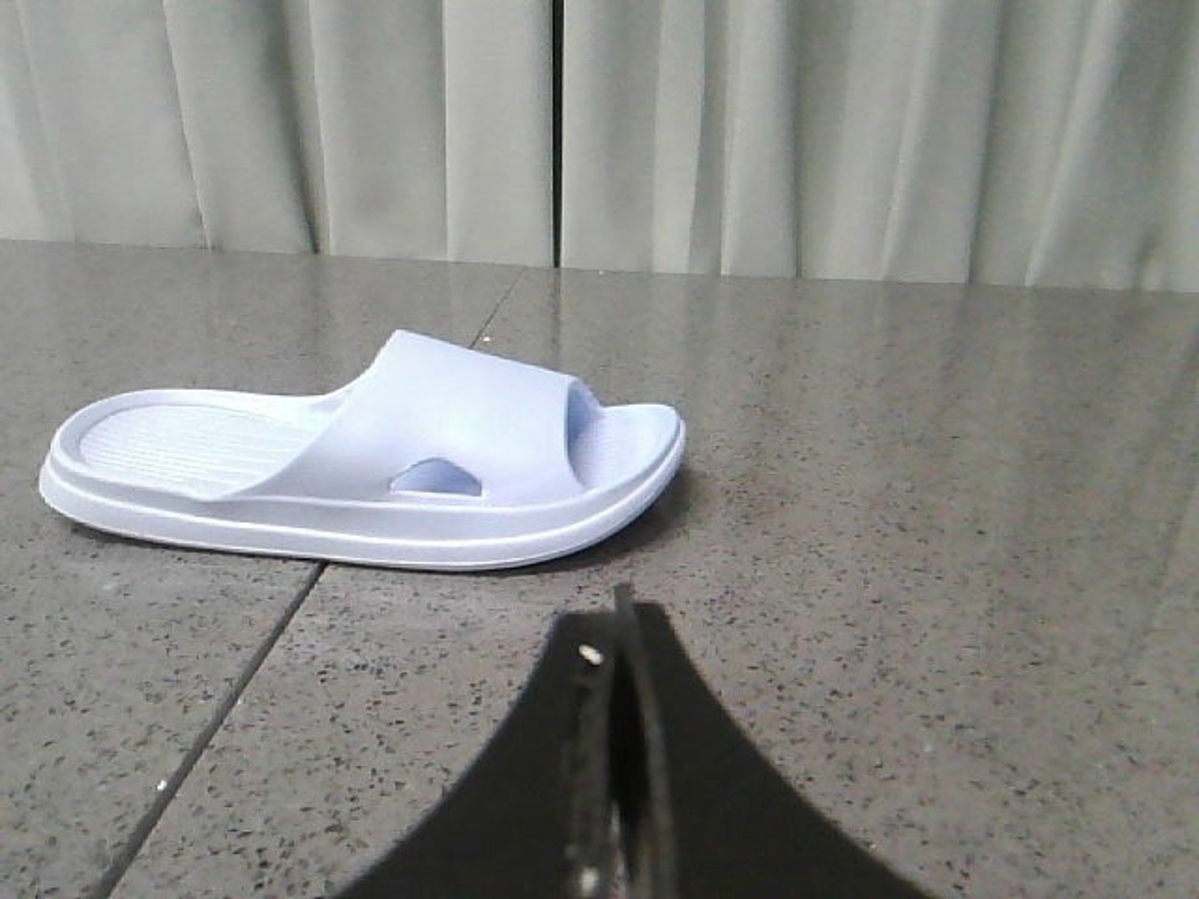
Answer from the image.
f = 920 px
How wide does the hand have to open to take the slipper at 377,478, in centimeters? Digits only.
7.1
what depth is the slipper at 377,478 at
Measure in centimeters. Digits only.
31.1
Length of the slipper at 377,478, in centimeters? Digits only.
23.1
